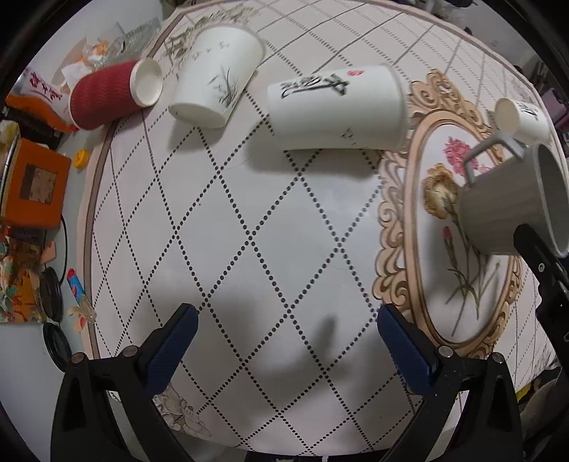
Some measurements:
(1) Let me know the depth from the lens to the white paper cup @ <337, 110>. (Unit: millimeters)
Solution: Around 110 mm.
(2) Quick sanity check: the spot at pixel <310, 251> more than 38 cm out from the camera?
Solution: no
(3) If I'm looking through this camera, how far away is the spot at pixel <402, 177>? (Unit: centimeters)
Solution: It's roughly 16.4 cm from the lens.
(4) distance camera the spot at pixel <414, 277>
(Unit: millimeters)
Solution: Around 158 mm.
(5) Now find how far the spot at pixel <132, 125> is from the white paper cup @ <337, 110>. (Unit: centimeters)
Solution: Straight line: 24.7 cm.
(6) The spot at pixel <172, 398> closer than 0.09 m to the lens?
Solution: no
